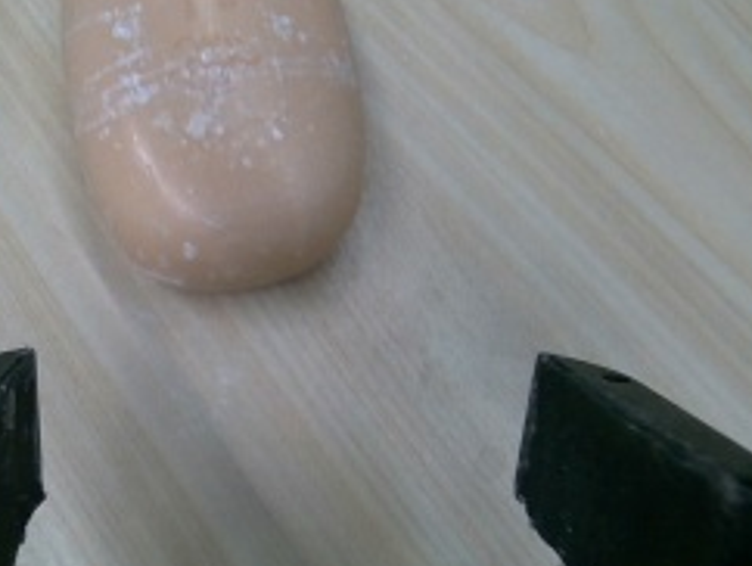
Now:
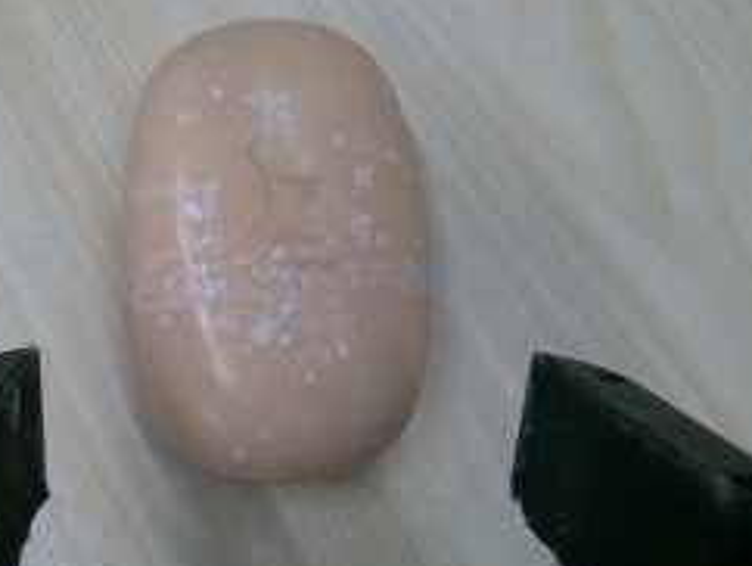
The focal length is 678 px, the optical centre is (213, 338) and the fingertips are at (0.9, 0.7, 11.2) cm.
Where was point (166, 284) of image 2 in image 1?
[102, 100]
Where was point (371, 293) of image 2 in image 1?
[298, 83]
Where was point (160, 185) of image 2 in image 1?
[89, 15]
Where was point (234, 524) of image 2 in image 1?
[199, 352]
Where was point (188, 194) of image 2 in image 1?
[115, 18]
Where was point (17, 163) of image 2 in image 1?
out of view
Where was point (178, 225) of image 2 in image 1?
[109, 46]
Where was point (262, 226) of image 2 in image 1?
[187, 34]
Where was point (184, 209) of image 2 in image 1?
[113, 32]
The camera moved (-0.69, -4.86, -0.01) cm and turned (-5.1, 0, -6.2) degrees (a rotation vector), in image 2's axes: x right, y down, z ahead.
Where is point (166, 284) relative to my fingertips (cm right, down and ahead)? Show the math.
Same point in image 1: (102, 100)
Lens distortion: small
With the camera's turn undone = (102, 100) rotated by (5.1, 0, 6.2) degrees = (129, 19)
Disparity in y = 19 − 284 = -265 px
Pixels from centre = 19 − 338 = -319 px
Depth = (focal length × move down − pixels from centre × move ahead) / disparity = (678 × (-4.86) − (-319) × (-0.01)) / (-265) = (-3295.08 − 3.19) / (-265) = -3298.27 / (-265) = 12.4 cm
Right of the camera = (x − centre x) × depth / focal length = (166 − 213) × 12.4 / 678 = -0.9 cm
Down from the camera = (y − centre y) × depth / focal length = (284 − 338) × 12.4 / 678 = -1.0 cm
Offset = (right, down, depth) − fingertips = (-0.9, -1.0, 12.4) − (0.9, 0.7, 11.2) = (-1.8, -1.7, 1.2) cm
Between the fingers? no
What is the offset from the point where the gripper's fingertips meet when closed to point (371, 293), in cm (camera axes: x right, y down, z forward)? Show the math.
Same point in image 1: (298, 83)
Lens distortion: small
With the camera's turn undone = (298, 83) rotated by (5.1, 0, 6.2) degrees = (333, 23)
Disparity in y = 23 − 293 = -270 px
Pixels from centre = 23 − 338 = -315 px
Depth = (focal length × move down − pixels from centre × move ahead) / disparity = (678 × (-4.86) − (-315) × (-0.01)) / (-270) = (-3295.08 − 3.15) / (-270) = -3298.23 / (-270) = 12.2 cm
Right of the camera = (x − centre x) × depth / focal length = (371 − 213) × 12.2 / 678 = 2.8 cm
Down from the camera = (y − centre y) × depth / focal length = (293 − 338) × 12.2 / 678 = -0.8 cm
Offset = (right, down, depth) − fingertips = (2.8, -0.8, 12.2) − (0.9, 0.7, 11.2) = (1.9, -1.5, 1.0) cm
Between the fingers? maybe
